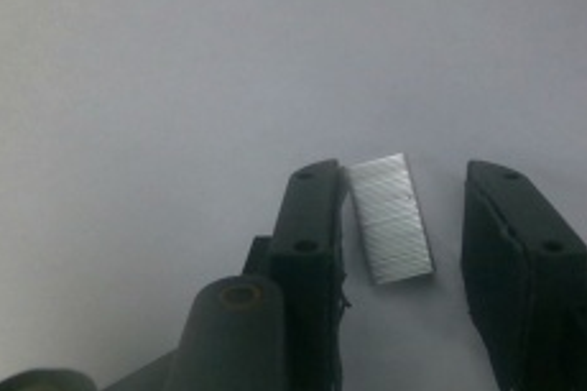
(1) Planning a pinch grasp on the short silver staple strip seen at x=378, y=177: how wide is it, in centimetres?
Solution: About 1.3 cm across.
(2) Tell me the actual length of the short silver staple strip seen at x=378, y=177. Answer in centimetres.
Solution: close to 2.4 cm
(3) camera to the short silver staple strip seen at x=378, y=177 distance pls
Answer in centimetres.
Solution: I'd say 11.6 cm.
